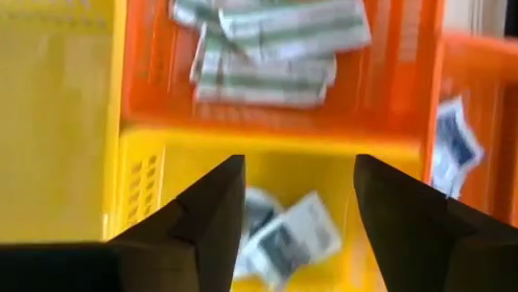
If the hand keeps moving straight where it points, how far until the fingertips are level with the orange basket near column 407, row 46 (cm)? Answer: 9 centimetres
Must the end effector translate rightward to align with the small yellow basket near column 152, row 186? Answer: no
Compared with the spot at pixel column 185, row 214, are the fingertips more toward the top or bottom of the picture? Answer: top
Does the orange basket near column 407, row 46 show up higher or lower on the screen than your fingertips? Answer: higher
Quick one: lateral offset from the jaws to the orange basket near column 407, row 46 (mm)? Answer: 65 millimetres right
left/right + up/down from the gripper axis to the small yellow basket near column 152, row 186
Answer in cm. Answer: 8 centimetres left and 5 centimetres down
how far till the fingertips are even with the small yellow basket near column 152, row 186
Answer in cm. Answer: 7 centimetres
